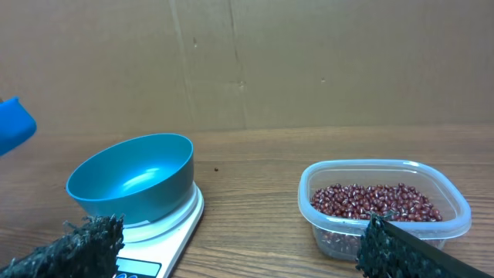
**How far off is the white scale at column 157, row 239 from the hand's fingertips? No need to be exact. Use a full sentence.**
The gap between the jaw tips and the white scale at column 157, row 239 is about 10 inches.

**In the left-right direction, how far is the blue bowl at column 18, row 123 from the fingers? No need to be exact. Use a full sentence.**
The left/right displacement of the blue bowl at column 18, row 123 relative to the tool tip is 11 inches to the left.

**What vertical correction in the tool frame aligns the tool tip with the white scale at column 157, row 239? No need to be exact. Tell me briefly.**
Move the gripper 7 inches down.

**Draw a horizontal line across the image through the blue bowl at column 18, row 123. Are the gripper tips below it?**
Yes.

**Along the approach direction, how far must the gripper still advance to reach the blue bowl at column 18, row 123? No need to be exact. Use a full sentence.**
In the pointing direction, the distance still to close between the jaws and the blue bowl at column 18, row 123 is 8 inches.

